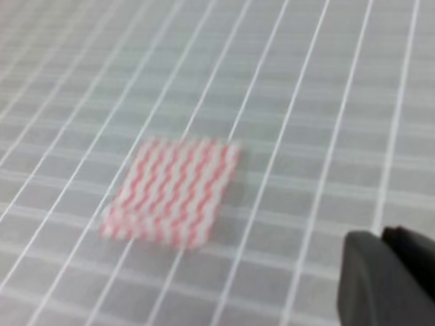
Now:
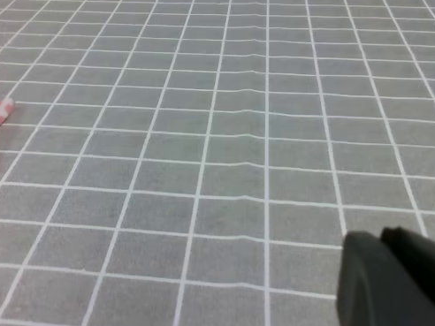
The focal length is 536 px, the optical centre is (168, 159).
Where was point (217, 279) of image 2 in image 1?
out of view
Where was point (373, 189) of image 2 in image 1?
out of view
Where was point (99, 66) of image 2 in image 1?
[319, 92]
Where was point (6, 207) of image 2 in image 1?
[247, 288]
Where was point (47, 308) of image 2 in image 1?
out of view
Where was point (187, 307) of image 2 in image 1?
out of view
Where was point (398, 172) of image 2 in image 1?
out of view
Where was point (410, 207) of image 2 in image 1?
out of view
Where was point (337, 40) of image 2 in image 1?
out of view
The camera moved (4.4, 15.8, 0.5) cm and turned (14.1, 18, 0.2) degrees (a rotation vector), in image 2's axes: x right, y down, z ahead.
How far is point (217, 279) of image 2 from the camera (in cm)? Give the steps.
Same point in image 1: out of view, so can't triangulate
Depth ≈ 29.7 cm
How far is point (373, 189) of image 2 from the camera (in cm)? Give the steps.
Same point in image 1: out of view, so can't triangulate
Depth ≈ 35.7 cm
